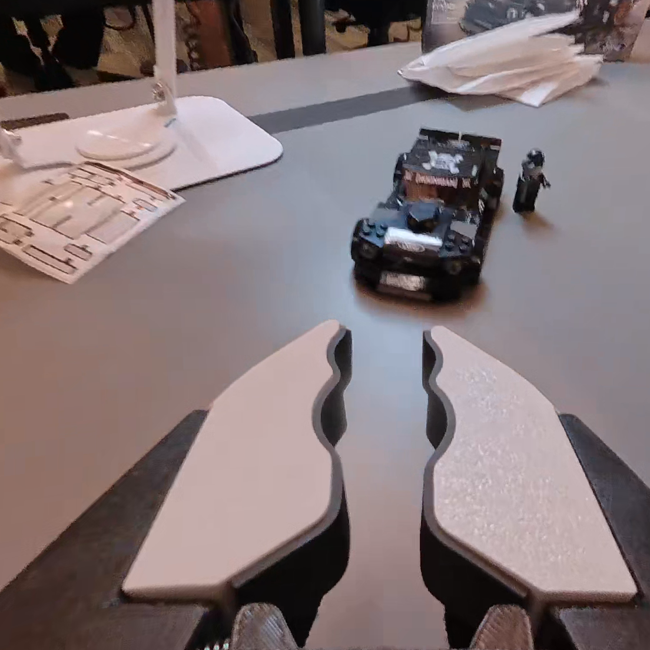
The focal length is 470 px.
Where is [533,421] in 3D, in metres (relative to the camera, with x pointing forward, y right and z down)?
(0.086, 0.041, 0.019)

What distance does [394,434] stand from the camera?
0.689ft

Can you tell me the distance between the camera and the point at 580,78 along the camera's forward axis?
0.529 metres

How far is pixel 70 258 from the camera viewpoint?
12.64 inches

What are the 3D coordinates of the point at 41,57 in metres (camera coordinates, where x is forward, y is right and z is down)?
(2.185, -1.088, -1.038)

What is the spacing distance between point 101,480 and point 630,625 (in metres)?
0.204

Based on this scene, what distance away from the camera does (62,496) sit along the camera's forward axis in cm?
20.4

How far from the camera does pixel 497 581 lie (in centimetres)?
5.9

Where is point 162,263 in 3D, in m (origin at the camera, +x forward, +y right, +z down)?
(0.320, -0.097, -0.035)

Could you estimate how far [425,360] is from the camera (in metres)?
0.119

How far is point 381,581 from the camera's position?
0.164 m

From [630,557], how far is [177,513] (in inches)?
2.63

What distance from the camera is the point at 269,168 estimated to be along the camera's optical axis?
0.411 m

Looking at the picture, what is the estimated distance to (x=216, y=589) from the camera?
6.2 centimetres
